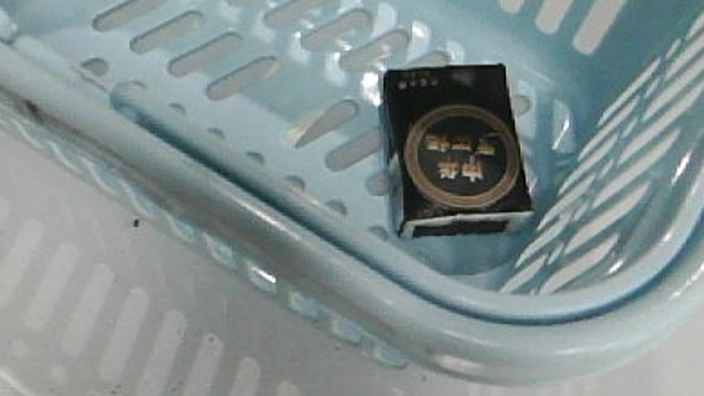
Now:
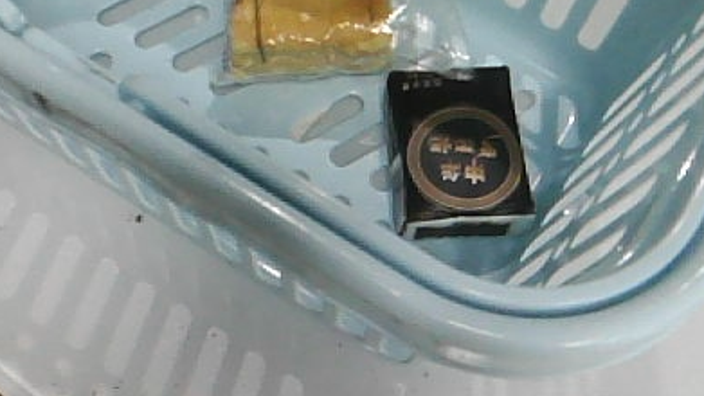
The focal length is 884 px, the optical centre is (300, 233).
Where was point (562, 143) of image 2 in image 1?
[558, 147]
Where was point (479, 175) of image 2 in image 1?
[477, 173]
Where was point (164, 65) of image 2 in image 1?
[160, 70]
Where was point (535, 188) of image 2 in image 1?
[532, 189]
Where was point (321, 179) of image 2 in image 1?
[316, 184]
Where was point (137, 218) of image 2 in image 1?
[134, 223]
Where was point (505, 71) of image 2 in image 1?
[501, 69]
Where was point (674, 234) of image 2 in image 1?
[667, 241]
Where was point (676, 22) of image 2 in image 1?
[670, 27]
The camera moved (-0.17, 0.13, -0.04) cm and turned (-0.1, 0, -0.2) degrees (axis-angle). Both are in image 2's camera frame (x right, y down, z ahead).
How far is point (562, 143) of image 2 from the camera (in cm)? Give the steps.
In image 1: (558, 147)
Lens distortion: small
Without the rotation = (558, 147) rotated by (0.1, 0, 0.2) degrees = (558, 146)
Shift in x = 558 - 562 = -4 px, too small to triangulate
Estimated depth ≈ 41.2 cm
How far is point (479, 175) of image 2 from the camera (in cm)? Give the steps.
In image 1: (477, 173)
Lens distortion: small
Without the rotation = (477, 173) rotated by (0.1, 0, 0.2) degrees = (477, 172)
Shift in y = 172 - 175 = -3 px, too small to triangulate
Estimated depth ≈ 37.6 cm
